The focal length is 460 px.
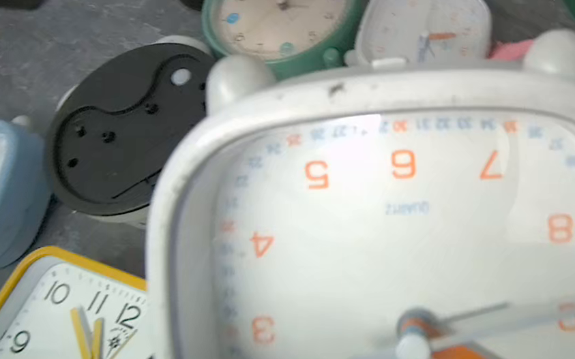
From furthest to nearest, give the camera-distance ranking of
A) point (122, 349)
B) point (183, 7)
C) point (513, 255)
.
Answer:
point (183, 7)
point (122, 349)
point (513, 255)

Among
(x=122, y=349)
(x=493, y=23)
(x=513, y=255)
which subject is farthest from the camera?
(x=493, y=23)

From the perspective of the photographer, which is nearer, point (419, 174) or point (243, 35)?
point (419, 174)

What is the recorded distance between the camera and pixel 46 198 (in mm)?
381

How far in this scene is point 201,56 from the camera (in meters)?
0.334

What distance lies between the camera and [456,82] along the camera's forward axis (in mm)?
64

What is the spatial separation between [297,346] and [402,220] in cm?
2.7

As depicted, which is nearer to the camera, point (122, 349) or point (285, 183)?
point (285, 183)

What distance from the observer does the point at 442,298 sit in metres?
0.076

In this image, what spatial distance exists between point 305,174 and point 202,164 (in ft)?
0.055

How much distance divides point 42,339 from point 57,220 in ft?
0.304

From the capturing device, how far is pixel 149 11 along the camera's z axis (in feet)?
1.487

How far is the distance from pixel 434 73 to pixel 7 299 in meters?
0.317

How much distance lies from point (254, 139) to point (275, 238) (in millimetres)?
16

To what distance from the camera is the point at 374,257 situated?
0.078m

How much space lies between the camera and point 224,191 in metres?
0.086

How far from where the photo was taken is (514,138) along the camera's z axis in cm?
6.9

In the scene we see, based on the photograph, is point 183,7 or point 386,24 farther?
point 183,7

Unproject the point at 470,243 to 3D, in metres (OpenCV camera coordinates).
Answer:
(0.030, 0.010, 0.074)

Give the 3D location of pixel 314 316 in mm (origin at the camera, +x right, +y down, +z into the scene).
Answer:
(6, 21, 83)

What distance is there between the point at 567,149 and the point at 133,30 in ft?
1.433

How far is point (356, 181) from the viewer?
0.077 m

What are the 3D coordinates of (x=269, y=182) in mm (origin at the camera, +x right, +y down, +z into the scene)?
(-2, 0, 82)
